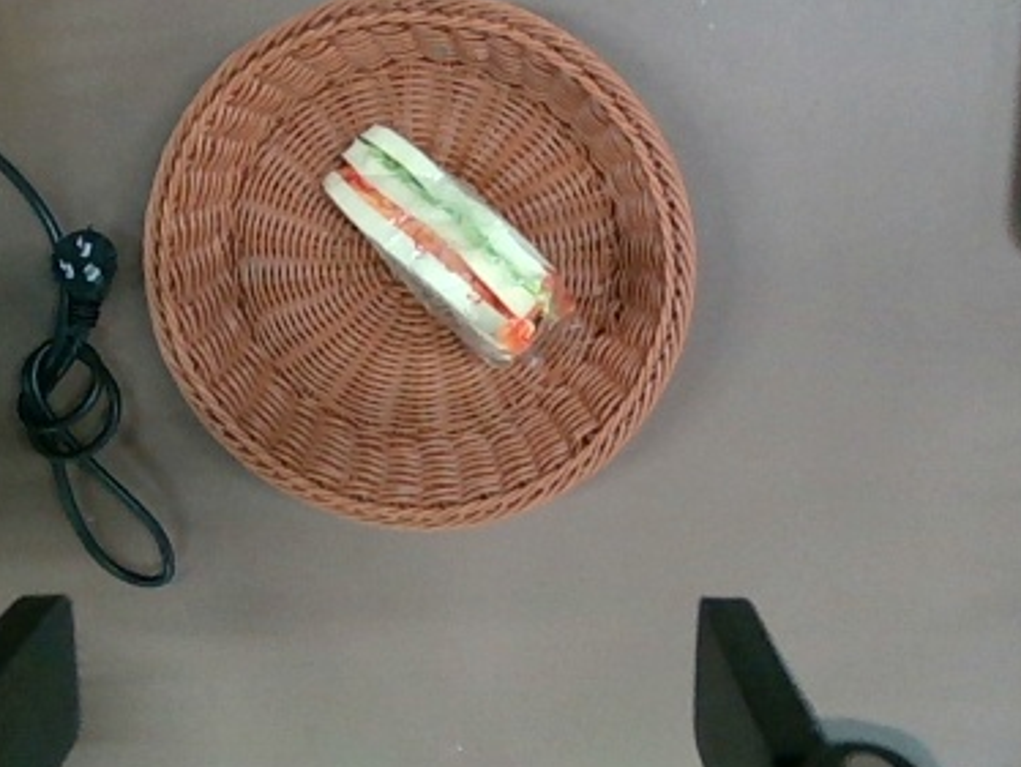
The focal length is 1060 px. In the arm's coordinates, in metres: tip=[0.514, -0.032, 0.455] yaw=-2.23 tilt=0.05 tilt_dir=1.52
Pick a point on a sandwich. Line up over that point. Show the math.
Sandwich: at (443, 247)
Where the gripper would land: (477, 238)
Gap right in the picture ≈ -0.016 m
Gap up in the picture ≈ -0.005 m
Picture right, in the arm's axes = (cos(yaw), sin(yaw)) = (cos(-2.23), sin(-2.23)) = (-0.612, -0.790)
Picture up, in the arm's axes = (-sin(yaw), cos(yaw)) = (0.790, -0.612)
Move = gap right · picture right + gap up · picture up = -0.016 · (-0.612, -0.790) + (-0.005) · (0.790, -0.612) = (0.006, 0.016) m
New position = tip + move = (0.514, -0.032) + (0.006, 0.016) = (0.520, -0.016) m
Length of the move = √(0.006² + 0.016²) = 0.017 m
Lined up before moving (within 0.02 m)? 0.017 < 0.02, so yes
